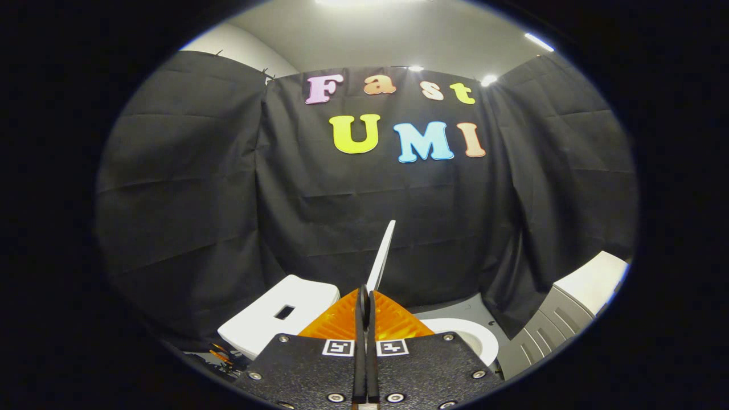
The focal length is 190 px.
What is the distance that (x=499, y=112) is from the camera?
1046 millimetres

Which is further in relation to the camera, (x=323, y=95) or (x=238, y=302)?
(x=323, y=95)

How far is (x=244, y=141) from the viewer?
2.927 ft

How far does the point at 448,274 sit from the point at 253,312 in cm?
116.8

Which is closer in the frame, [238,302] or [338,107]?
[238,302]

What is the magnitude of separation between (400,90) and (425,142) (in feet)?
1.844

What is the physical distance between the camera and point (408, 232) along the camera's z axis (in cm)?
113.1

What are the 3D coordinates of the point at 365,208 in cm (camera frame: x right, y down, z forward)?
(-2.1, -3.3, 113.6)

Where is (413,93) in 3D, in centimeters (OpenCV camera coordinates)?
(34.7, -107.0, 114.8)

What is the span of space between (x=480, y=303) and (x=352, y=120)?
171.5 cm

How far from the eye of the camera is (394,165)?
45.03 inches

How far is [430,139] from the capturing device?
1146 mm

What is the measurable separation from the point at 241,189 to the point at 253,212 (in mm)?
174

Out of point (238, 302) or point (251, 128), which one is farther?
point (251, 128)

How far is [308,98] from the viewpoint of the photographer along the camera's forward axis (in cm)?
109.4

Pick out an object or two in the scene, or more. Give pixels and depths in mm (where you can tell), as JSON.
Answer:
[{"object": "white tank", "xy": [278, 318], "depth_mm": 333}, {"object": "toilet lid", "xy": [381, 254]}, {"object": "grey ribbed cabinet", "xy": [547, 328]}, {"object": "white seat ring", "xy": [475, 336]}, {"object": "black cloth wall", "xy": [188, 188]}]

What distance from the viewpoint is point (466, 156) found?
1.134 meters

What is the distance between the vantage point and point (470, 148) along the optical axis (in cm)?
112.8
